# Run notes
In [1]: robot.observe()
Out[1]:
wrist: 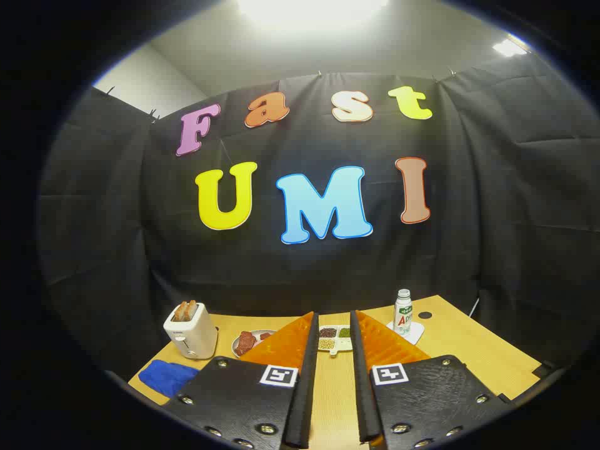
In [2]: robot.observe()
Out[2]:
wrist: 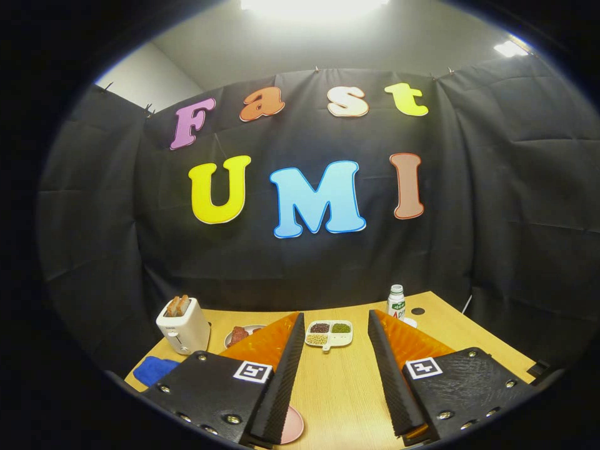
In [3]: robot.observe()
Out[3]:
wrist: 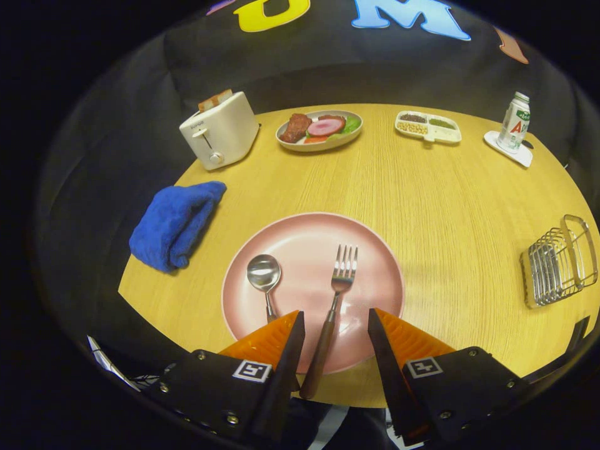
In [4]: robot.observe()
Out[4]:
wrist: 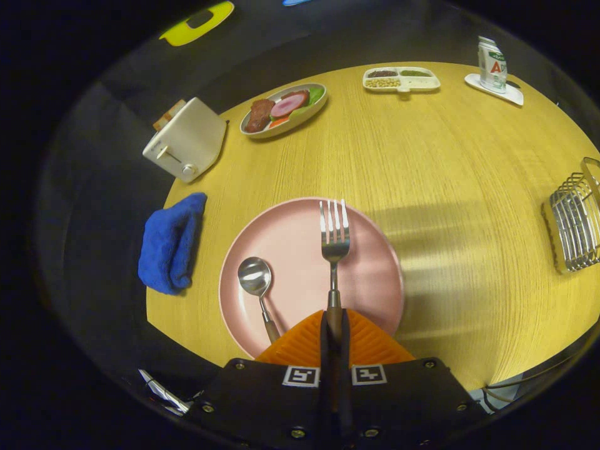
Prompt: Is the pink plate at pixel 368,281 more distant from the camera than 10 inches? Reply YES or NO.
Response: NO.

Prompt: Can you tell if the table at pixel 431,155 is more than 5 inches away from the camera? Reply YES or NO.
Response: YES.

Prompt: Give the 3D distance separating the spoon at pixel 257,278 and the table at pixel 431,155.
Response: Around 10.5 inches.

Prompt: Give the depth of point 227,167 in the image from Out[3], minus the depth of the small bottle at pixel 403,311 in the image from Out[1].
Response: -3.8 inches.

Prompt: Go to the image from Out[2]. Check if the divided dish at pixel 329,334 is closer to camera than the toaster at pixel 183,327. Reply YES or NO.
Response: NO.

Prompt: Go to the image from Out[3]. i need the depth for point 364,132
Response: Around 16.6 inches.

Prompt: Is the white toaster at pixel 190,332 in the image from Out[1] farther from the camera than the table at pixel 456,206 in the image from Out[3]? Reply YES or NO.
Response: YES.

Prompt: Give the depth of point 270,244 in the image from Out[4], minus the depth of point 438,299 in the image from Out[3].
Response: 2.8 inches.

